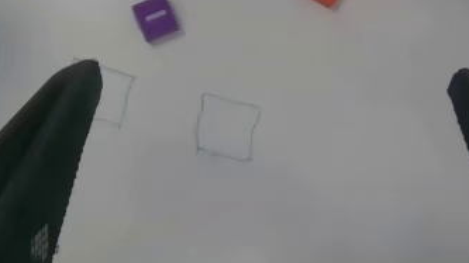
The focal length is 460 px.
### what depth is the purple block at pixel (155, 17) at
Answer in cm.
37.3 cm

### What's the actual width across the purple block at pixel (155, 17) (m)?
0.029 m

